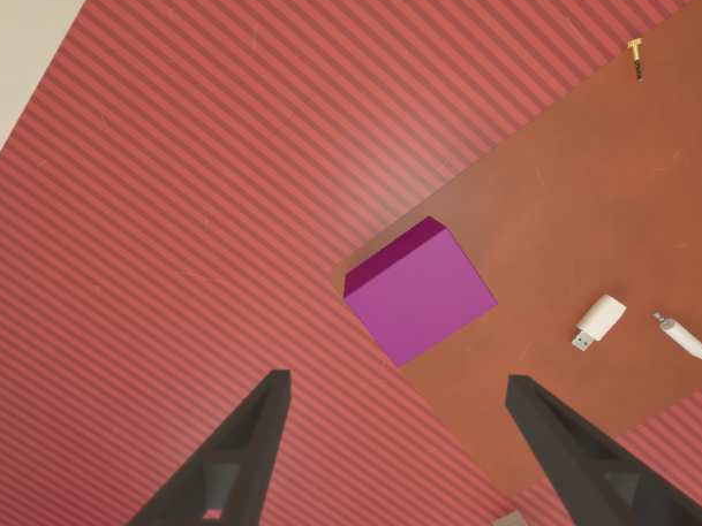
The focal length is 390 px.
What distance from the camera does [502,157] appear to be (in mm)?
259

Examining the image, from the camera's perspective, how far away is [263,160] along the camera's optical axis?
10.29 inches

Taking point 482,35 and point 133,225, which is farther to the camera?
point 133,225

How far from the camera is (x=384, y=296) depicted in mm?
225

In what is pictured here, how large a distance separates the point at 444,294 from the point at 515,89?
0.460ft

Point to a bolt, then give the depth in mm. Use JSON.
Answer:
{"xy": [635, 55], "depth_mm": 239}

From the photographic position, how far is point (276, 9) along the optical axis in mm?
240

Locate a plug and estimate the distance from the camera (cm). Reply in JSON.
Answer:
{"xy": [682, 336], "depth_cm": 27.7}

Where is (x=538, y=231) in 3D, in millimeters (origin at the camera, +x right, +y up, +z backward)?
(129, 21, -270)

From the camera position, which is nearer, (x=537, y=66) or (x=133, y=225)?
(x=537, y=66)

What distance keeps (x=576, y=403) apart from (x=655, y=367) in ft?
0.204

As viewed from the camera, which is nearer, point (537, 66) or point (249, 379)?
point (537, 66)

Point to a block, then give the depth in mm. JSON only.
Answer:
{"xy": [416, 291], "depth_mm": 225}

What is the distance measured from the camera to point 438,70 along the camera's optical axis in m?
0.248

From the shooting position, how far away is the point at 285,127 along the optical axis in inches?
10.09

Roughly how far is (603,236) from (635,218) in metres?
0.024

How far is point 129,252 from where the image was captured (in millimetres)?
277

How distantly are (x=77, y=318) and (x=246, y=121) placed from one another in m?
0.192

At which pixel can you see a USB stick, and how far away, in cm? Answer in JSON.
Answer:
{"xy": [597, 321], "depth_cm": 27.4}

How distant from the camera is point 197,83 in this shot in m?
0.251

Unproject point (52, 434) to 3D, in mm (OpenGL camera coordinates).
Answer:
(-241, -139, -313)
